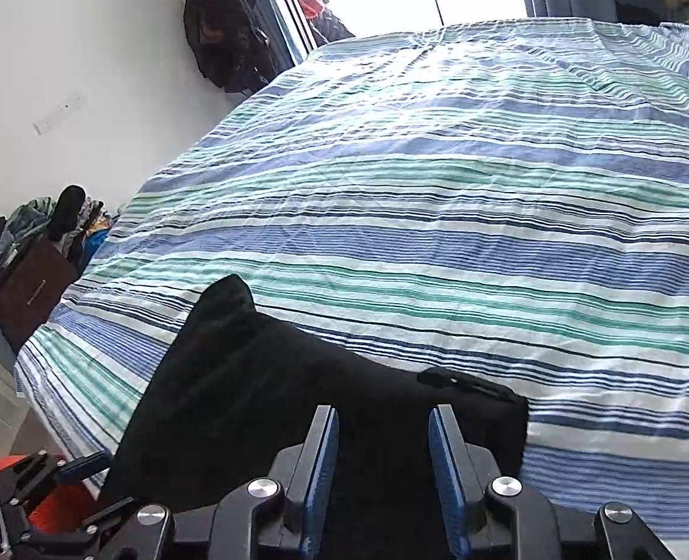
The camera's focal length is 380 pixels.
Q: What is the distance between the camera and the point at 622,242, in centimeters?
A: About 27.5 cm.
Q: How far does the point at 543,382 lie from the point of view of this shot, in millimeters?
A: Around 216 mm.
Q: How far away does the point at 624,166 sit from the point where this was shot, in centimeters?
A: Its depth is about 34.5 cm.
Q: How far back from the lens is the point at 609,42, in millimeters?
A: It's about 645 mm away.
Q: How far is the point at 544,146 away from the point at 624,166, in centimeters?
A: Roughly 10.7 cm.
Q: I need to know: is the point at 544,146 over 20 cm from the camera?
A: Yes.
